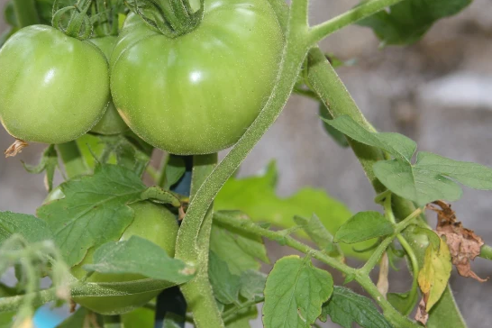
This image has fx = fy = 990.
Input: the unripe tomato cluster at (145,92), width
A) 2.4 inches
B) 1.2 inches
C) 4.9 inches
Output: C
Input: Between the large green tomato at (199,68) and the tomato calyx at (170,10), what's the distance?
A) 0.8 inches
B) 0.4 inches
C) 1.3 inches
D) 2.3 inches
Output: C
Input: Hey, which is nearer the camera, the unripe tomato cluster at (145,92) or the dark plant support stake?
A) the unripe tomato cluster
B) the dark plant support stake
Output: A
